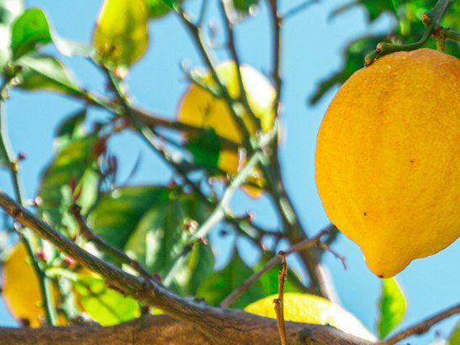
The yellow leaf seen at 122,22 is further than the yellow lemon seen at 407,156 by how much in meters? 0.471 meters
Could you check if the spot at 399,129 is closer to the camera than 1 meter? yes
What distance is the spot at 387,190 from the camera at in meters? 0.668 meters
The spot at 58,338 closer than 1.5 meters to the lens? yes
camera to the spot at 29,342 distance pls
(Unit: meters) 0.758 meters
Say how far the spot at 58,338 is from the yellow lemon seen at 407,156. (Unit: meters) 0.200 meters
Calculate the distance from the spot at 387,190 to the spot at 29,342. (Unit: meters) 0.196 meters
